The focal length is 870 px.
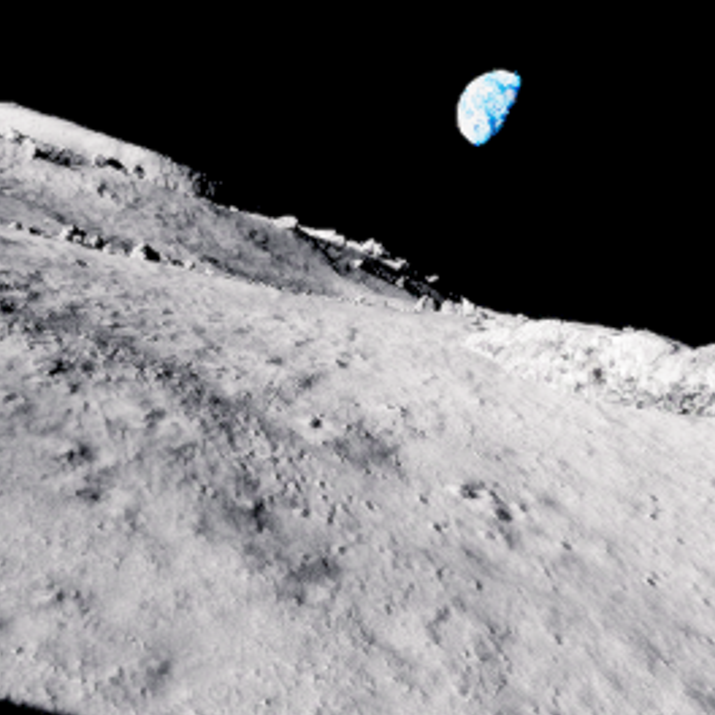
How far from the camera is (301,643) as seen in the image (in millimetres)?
11613

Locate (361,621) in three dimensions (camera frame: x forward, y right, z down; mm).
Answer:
(12497, 91, 3942)

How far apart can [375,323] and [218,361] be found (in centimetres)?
1588

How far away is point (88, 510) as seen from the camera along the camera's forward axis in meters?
13.9

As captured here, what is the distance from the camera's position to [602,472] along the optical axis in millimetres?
21752

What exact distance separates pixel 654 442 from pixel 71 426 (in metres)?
16.1

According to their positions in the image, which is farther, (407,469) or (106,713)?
(407,469)

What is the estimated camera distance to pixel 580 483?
2059cm

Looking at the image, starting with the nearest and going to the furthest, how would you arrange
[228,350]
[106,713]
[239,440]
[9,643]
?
[106,713]
[9,643]
[239,440]
[228,350]

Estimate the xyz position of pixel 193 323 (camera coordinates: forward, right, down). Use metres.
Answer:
(31.20, -5.36, -0.90)

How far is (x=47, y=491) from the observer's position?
1418 cm

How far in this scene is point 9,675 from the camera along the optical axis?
31.8 feet

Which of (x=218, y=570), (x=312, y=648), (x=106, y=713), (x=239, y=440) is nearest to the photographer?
(x=106, y=713)

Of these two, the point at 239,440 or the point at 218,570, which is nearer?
the point at 218,570

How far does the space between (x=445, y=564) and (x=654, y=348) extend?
51.9ft

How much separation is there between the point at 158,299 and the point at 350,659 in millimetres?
25689

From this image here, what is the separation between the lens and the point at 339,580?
13599 millimetres

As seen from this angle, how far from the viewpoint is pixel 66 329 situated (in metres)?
24.6

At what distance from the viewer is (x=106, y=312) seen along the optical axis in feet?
94.0

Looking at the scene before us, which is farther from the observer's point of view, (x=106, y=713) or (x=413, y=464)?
(x=413, y=464)

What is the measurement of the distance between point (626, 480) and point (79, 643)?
14.9 meters

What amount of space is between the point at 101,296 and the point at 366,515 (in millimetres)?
18639

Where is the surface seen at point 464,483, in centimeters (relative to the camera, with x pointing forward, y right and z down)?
(1936, 249, 294)
